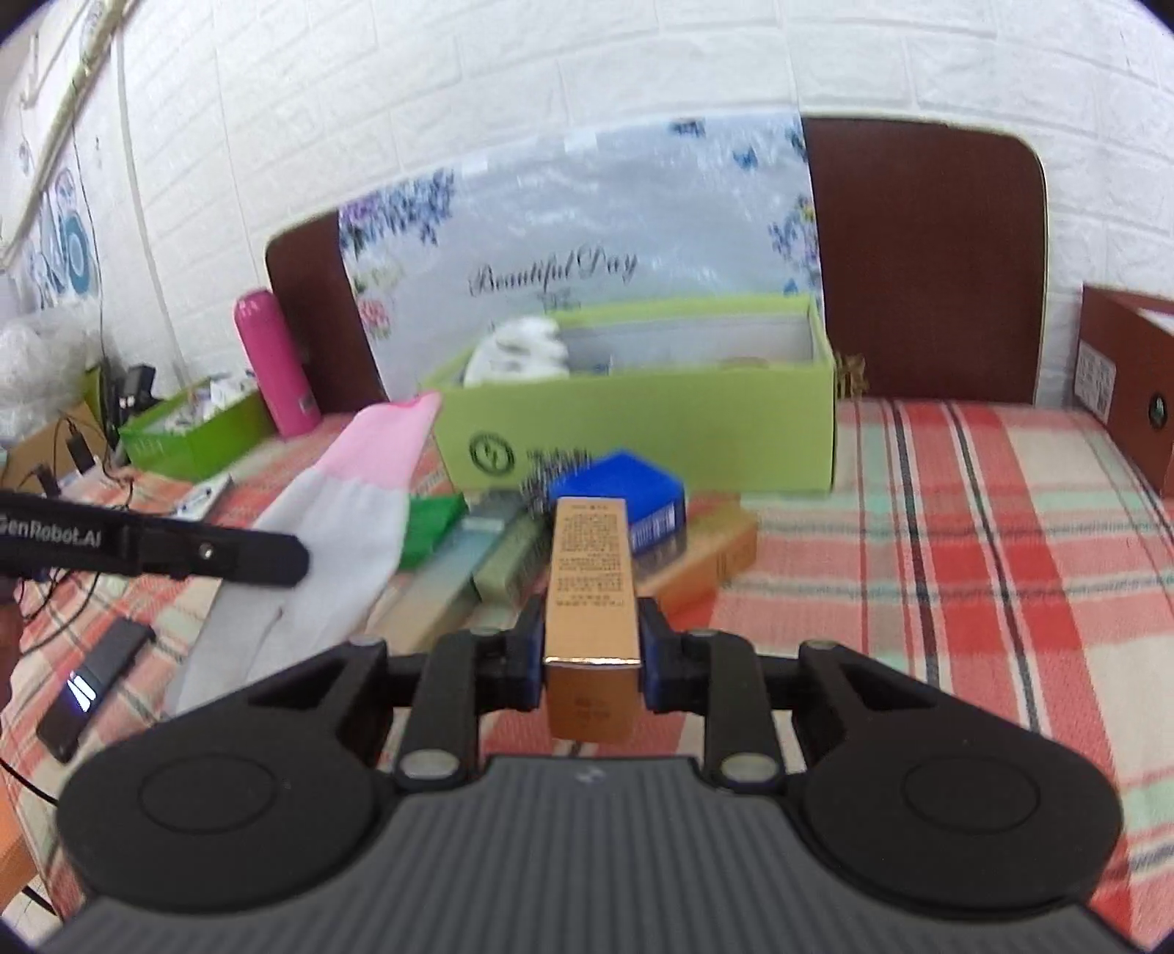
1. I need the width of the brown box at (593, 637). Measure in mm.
about 19 millimetres
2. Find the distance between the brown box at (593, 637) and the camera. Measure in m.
about 0.110 metres
